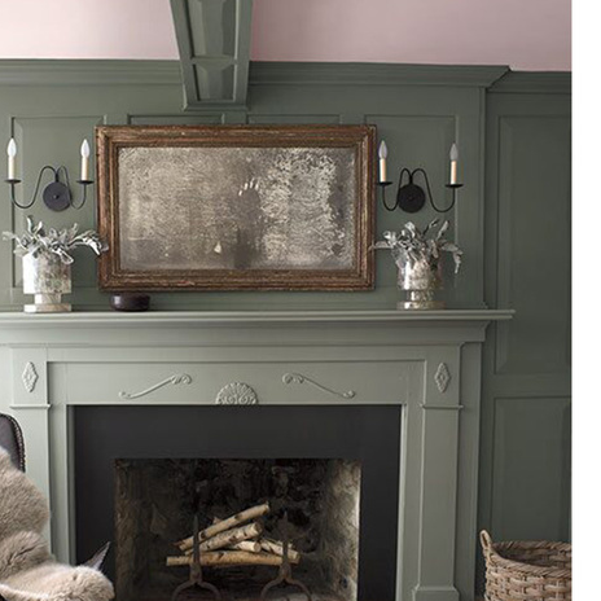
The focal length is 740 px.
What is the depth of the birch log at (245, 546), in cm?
327.7
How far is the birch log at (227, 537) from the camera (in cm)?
327.3
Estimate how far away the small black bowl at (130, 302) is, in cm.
296.1
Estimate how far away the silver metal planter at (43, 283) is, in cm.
294.5
